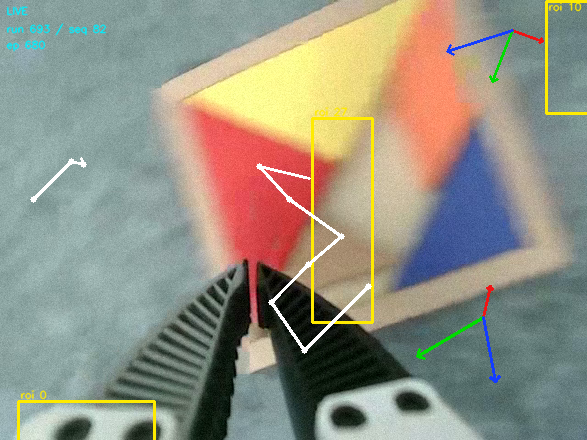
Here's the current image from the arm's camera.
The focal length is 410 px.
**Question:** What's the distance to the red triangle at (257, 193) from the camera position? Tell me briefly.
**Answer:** Maybe 16.0 cm.

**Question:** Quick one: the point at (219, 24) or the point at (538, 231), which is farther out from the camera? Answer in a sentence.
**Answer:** The point at (219, 24) is farther.

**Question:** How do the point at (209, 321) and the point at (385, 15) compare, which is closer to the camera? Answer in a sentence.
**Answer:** The point at (209, 321) is in front.

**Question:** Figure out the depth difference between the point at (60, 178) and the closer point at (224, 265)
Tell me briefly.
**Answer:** Estimated 2.7 cm.

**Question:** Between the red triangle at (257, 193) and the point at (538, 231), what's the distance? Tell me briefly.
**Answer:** Around 10.0 cm, point to point.

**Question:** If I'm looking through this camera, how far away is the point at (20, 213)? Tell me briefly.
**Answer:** Maybe 19.3 cm.

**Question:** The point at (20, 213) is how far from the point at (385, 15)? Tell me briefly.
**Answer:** Close to 18.1 cm.

